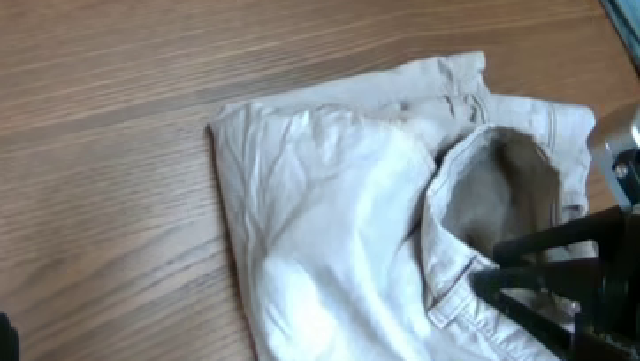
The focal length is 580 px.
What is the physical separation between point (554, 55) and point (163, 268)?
39.0 cm

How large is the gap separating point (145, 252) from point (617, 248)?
0.293 metres

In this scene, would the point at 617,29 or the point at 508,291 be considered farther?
the point at 617,29

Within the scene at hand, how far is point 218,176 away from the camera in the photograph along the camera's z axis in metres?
0.425

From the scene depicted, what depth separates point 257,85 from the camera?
1.457ft

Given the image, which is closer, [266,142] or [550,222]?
[266,142]

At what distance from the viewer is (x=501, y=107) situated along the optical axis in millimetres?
462

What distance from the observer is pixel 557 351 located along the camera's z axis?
31.8 cm

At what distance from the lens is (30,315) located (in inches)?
14.83

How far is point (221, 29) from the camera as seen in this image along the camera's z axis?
0.442m

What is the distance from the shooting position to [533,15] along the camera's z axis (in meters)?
0.529

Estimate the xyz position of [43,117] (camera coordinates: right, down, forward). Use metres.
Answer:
(-0.196, -0.044, 0.395)

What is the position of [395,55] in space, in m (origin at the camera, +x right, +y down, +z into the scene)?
(0.063, -0.106, 0.483)

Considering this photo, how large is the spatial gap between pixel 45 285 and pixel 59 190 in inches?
2.55

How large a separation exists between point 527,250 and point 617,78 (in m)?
0.283

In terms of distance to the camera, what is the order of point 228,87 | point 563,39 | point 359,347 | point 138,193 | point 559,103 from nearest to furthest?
point 359,347
point 138,193
point 228,87
point 559,103
point 563,39

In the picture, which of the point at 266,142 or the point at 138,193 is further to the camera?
the point at 138,193

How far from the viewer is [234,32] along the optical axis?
44.5cm

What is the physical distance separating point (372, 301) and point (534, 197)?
158 millimetres

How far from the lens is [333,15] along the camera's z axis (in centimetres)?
47.1

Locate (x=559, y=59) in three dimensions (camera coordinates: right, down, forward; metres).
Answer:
(0.220, -0.112, 0.530)

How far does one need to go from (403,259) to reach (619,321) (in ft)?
0.403

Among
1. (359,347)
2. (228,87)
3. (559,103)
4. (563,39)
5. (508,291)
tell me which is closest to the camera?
(508,291)
